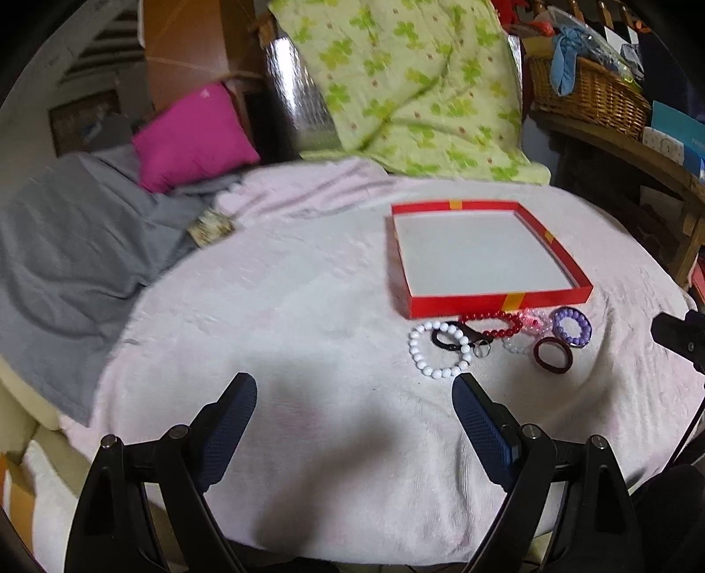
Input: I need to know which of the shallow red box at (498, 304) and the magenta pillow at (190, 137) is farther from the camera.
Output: the magenta pillow
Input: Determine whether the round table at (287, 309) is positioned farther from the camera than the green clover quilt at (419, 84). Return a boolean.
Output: false
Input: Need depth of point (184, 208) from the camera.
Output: 56.6 cm
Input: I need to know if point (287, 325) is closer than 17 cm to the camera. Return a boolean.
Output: false
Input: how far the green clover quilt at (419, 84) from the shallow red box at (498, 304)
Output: 88.6 cm
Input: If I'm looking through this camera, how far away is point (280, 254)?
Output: 46.0 cm
